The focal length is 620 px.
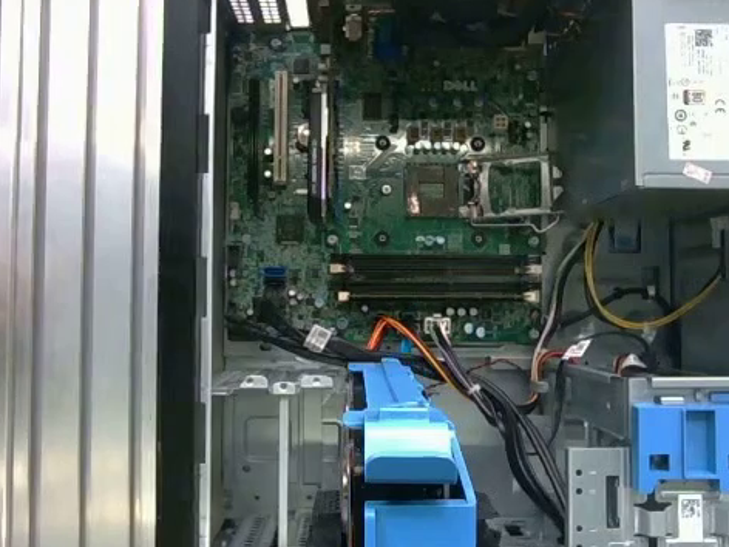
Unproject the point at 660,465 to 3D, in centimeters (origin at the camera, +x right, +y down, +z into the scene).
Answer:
(15.8, 10.2, 32.4)

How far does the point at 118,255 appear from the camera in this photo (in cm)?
48.9

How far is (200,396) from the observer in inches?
12.46

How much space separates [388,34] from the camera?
468mm

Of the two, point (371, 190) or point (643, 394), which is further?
point (371, 190)

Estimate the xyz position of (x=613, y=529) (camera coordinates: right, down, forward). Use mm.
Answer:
(134, 137, 325)

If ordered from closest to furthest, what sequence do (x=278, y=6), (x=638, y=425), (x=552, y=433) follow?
(x=638, y=425)
(x=552, y=433)
(x=278, y=6)

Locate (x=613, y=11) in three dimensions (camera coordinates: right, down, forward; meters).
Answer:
(0.150, -0.157, 0.370)

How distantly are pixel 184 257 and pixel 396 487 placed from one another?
0.223 m

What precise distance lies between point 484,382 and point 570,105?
207 mm

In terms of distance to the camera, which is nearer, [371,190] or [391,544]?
[391,544]

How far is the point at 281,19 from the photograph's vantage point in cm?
46.6

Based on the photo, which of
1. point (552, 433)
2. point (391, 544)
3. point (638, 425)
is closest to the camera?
point (391, 544)

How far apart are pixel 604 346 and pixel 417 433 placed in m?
0.368

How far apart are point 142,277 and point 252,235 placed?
0.098 meters

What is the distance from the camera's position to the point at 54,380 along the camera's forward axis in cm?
48.1

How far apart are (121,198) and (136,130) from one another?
5.7cm

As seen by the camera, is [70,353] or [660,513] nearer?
[660,513]

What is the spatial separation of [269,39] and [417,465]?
0.435m

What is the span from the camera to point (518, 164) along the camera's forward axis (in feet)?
1.569

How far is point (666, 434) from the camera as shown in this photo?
321mm

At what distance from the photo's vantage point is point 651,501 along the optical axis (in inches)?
12.87

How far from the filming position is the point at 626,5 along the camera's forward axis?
0.355m
